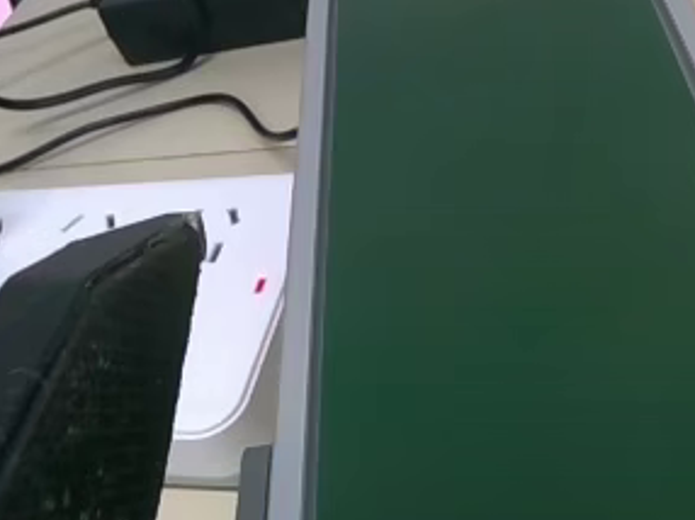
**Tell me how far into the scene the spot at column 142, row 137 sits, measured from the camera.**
394 mm.

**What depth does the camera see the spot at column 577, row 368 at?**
155 mm.

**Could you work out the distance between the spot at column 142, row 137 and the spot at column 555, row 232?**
252 mm.

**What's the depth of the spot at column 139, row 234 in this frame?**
93 mm.

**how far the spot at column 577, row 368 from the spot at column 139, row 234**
86 mm.

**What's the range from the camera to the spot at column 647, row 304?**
159 mm.

